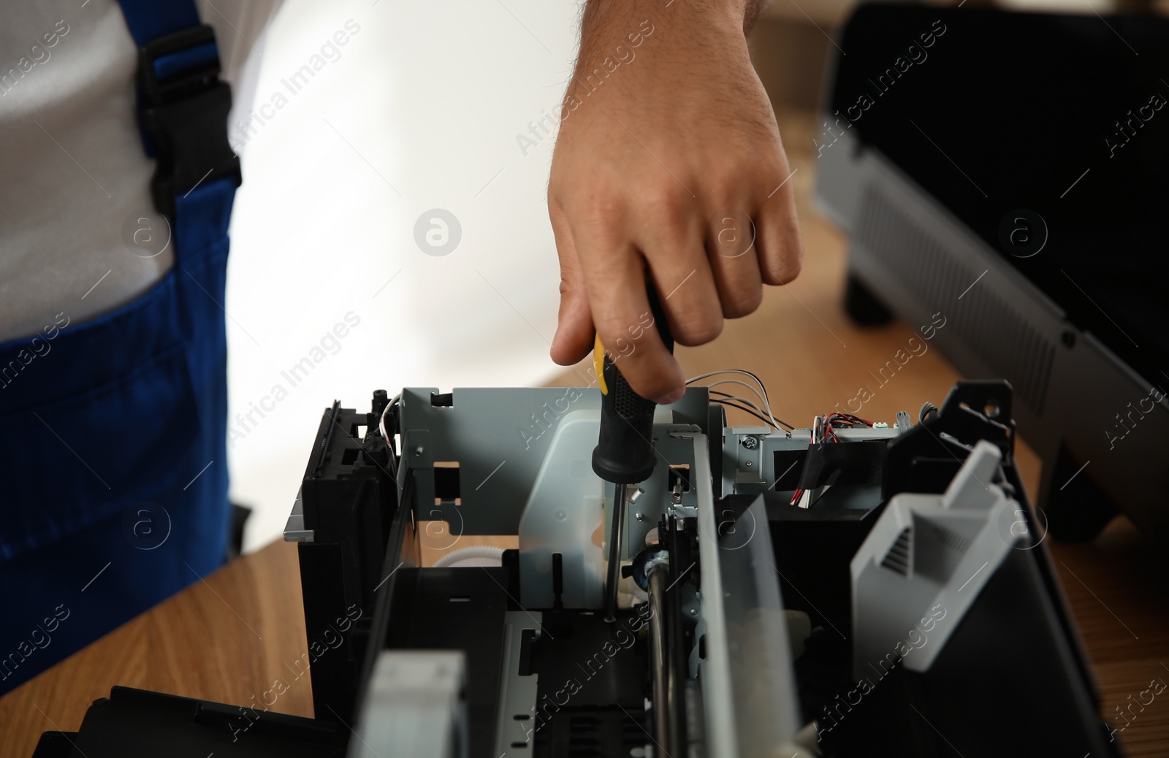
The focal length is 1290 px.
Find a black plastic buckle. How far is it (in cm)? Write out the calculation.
Location: (185, 118)
Edges: (173, 216), (178, 31)
Size in the image = sqrt((178 - 173)^2 + (216 - 31)^2) = 185 px
Real size: about 8.4 cm
Distance = focal length * real size / size in the image = 1290 * 8.4 / 185 = 58.6 cm
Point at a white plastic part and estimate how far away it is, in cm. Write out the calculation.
Location: (564, 520)
Edges: (549, 606), (578, 410)
Size in the image = sqrt((578 - 549)^2 + (606 - 410)^2) = 198 px
Real size: about 8.0 cm
Distance = focal length * real size / size in the image = 1290 * 8.0 / 198 = 52.1 cm
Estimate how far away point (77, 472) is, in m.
0.59
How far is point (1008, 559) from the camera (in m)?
0.43
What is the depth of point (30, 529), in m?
0.59
